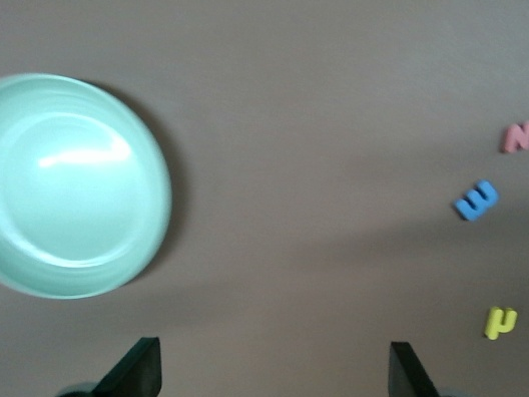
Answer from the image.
If you want to line up with the green plate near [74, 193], is it a left or a right move?

left

How far away from the viewer does the green plate sit? Round it.

36 centimeters

